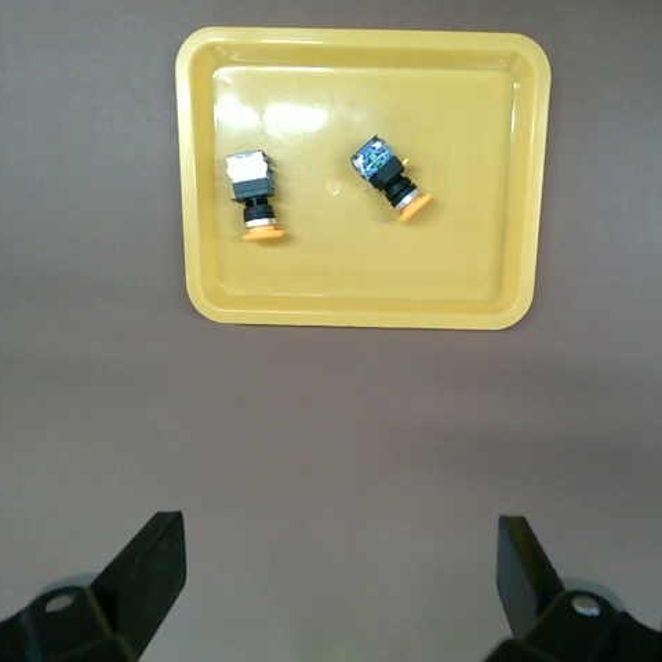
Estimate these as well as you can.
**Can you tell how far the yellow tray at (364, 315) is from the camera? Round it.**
The camera is 21 inches from the yellow tray at (364, 315).

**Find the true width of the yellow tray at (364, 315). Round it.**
About 13 inches across.

